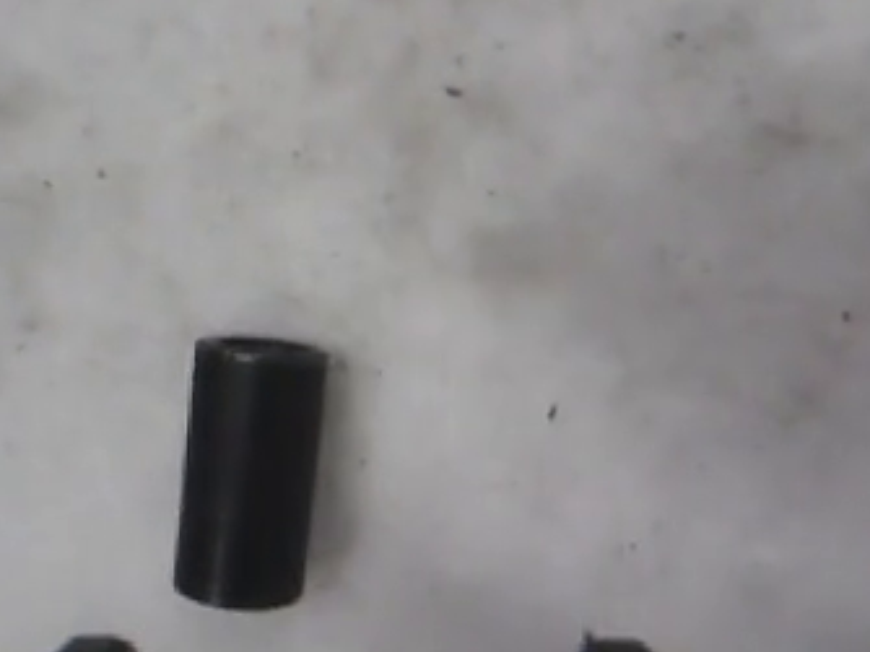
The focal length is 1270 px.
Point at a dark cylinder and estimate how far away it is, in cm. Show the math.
Position in the image: (255, 388)
Endpoints: (186, 467), (315, 480)
Size in pixels = √((315 − 186)² + (480 − 467)²) = 130 px
Physical size ≈ 1.7 cm
Distance = focal length × physical size ÷ size in pixels = 1270 × 1.7 ÷ 130 = 16.6 cm
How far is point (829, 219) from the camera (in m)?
0.168
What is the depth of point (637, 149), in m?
0.169
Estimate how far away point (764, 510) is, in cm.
17.4
